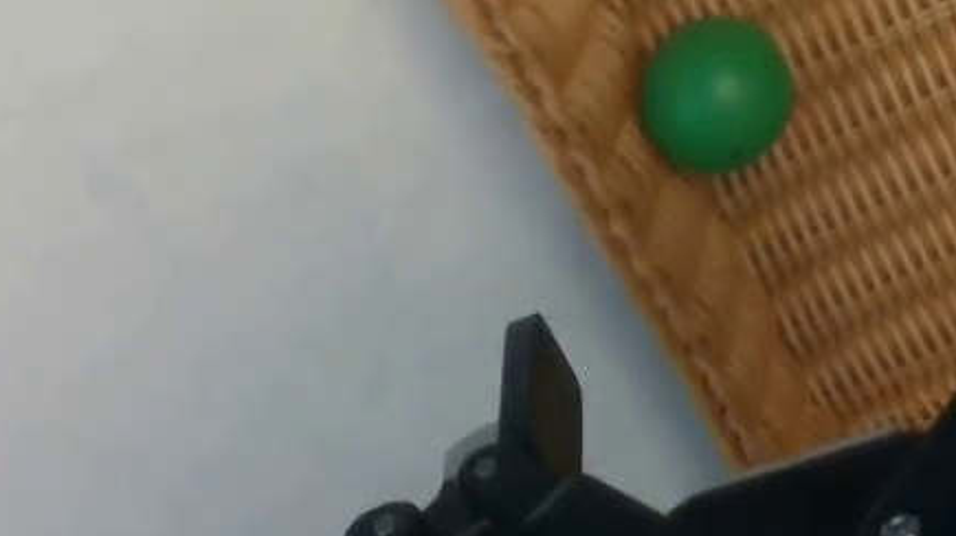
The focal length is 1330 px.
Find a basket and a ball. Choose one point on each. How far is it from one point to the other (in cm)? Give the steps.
Basket: at (823, 286), depth ≈ 44.0 cm
Ball: at (717, 88), depth ≈ 37.7 cm
Difference in the image plane ≈ 6.3 cm
Depth difference = 44.0 − 37.7 = 6.3 cm
Straight-line distance = √(difference in the image plane² + depth difference²) = √(6.3² + 6.3²) = 8.9 cm
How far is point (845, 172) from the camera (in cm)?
42.1
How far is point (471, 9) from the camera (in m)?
0.349
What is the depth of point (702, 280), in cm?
40.9
